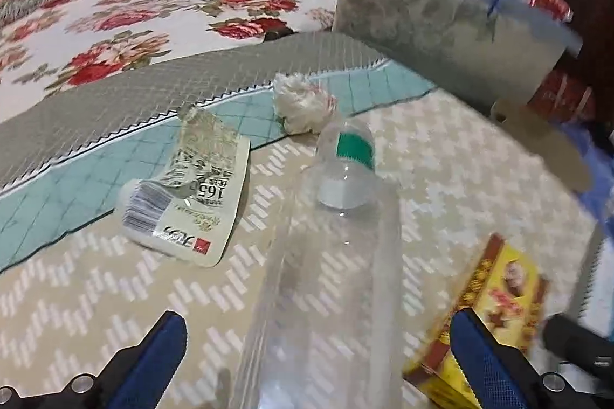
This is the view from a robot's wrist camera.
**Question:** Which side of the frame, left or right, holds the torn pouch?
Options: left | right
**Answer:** left

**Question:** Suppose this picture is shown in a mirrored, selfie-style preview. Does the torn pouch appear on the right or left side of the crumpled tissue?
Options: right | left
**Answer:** right

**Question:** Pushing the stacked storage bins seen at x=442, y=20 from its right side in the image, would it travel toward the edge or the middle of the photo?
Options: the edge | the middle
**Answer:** the middle

